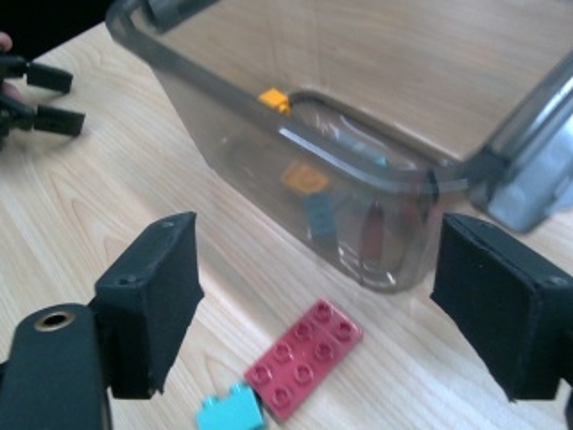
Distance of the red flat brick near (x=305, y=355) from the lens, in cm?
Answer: 21.1
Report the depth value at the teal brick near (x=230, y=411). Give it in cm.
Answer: 19.6
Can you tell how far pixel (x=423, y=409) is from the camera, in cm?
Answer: 19.7
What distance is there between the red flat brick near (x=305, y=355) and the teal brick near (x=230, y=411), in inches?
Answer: 1.9
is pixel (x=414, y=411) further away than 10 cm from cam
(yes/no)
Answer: Yes.
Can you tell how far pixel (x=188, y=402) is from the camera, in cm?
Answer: 21.6
